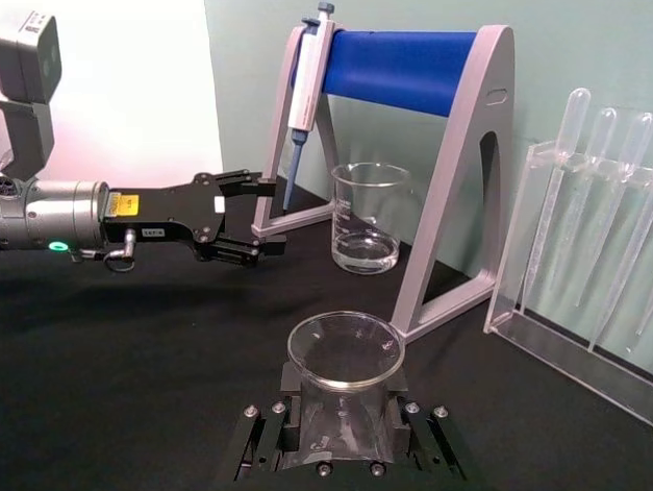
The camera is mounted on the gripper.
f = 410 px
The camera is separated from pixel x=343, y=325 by 164 mm.
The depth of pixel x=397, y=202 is 476 mm.
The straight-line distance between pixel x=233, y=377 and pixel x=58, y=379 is 148 mm.
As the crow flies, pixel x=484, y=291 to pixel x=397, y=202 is 138 mm.
